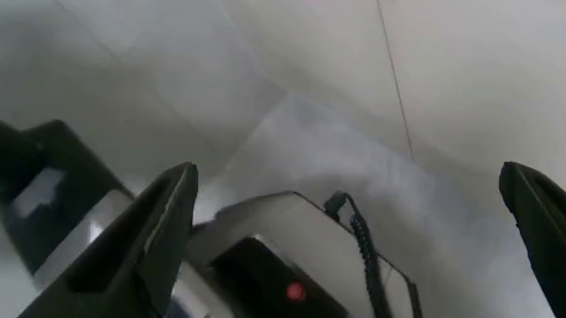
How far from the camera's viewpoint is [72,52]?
70.2cm

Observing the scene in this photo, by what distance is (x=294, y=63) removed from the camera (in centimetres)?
76.4

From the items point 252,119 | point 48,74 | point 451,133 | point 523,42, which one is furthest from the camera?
point 252,119

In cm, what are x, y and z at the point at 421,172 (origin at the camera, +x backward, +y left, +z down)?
(-81.7, -28.7, 2.8)

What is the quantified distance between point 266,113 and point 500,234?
60.9 cm

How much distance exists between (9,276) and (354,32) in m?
0.796

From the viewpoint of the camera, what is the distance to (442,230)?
0.756 meters

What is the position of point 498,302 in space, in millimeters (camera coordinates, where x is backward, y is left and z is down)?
(-666, -379, 253)

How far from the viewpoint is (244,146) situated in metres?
1.051

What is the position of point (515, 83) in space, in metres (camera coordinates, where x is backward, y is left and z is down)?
(-0.346, -0.207, -0.068)

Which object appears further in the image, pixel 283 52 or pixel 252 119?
pixel 252 119

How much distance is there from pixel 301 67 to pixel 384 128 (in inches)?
7.43

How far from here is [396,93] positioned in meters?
0.541

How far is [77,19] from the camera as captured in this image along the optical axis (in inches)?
26.82

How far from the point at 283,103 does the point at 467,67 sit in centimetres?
68.3

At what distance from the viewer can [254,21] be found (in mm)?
730

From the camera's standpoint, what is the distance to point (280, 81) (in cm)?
94.5

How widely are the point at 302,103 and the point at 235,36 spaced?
0.234 m

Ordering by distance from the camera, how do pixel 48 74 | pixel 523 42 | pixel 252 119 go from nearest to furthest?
pixel 523 42 < pixel 48 74 < pixel 252 119

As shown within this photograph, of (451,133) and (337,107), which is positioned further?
(337,107)

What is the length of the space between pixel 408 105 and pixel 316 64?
0.202m

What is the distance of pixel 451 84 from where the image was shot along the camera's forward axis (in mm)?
425
